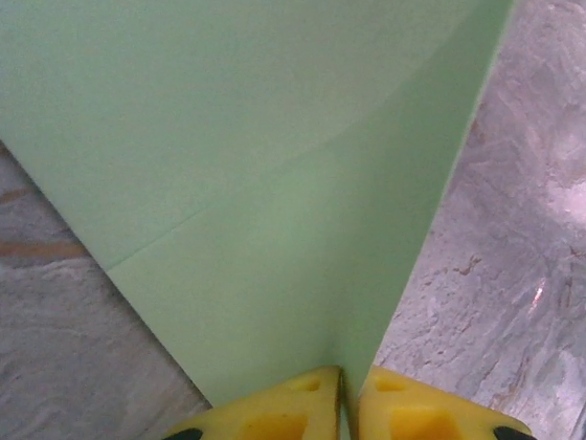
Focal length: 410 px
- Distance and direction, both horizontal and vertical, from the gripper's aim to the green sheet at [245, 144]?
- Left by 0.022 meters / up by 0.051 meters.
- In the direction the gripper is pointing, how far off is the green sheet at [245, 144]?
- Approx. 0.018 meters.
